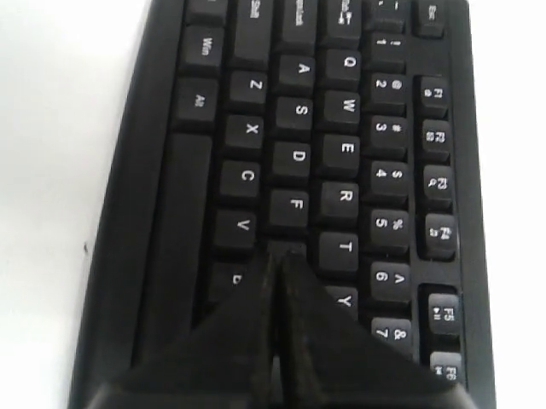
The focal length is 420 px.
How big is the gap between the gripper tips and the keyboard at column 305, row 127?
1) 2.9 inches 2) 4.4 inches 3) 2.0 inches 4) 6.7 inches
1
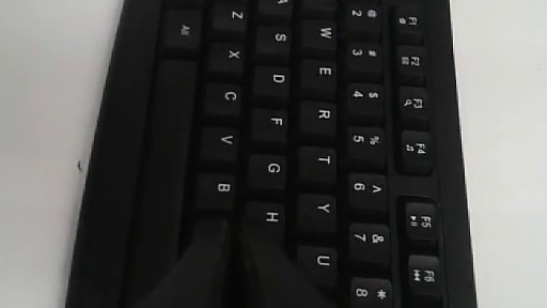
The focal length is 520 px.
How big is the gap between the gripper tips and the keyboard at column 281, row 97?
1) 4.2 inches 2) 6.2 inches
1
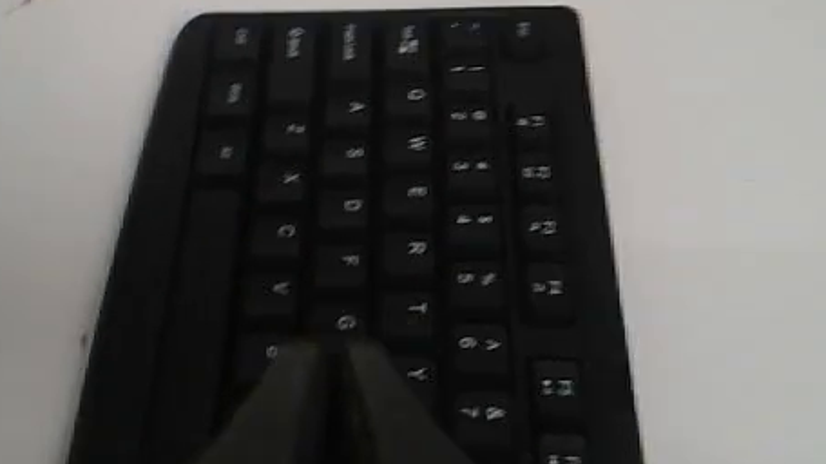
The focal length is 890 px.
How big is the gap between the gripper tips and the keyboard at column 379, row 174?
1) 33.3 inches 2) 10.9 inches 3) 6.3 inches 4) 19.1 inches
3
